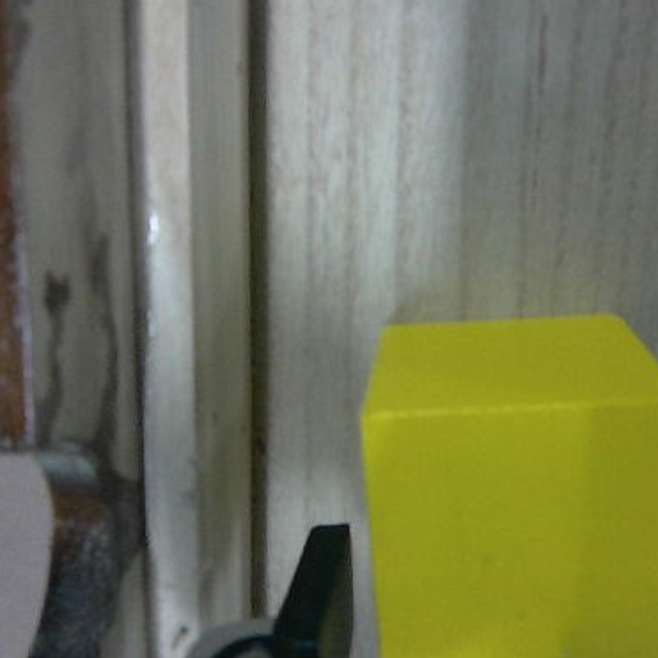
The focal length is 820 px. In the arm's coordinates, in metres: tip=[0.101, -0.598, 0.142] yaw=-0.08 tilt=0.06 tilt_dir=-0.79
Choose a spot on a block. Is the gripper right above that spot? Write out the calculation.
Block: pixel (524, 497)
Spot straight below the gripper: (511, 562)
Offset right in the picture ≈ -0.002 m
Offset up in the picture ≈ 0.028 m
Picture right, in the arm's axes = (cos(yaw), sin(yaw)) = (cos(-0.08), sin(-0.08)) = (0.997, -0.080)
Picture up, in the arm's axes = (-sin(yaw), cos(yaw)) = (0.080, 0.997)
Move = offset right × picture right + offset up × picture up = -0.002 × (0.997, -0.080) + 0.028 × (0.080, 0.997) = (0.000, 0.028) m
Target = tip + move = (0.101, -0.598) + (0.000, 0.028) = (0.101, -0.570) m
Distance to move = √(0.000² + 0.028²) = 0.028 m
Lined up (within 0.02 m)? 0.028 ≥ 0.02, so no
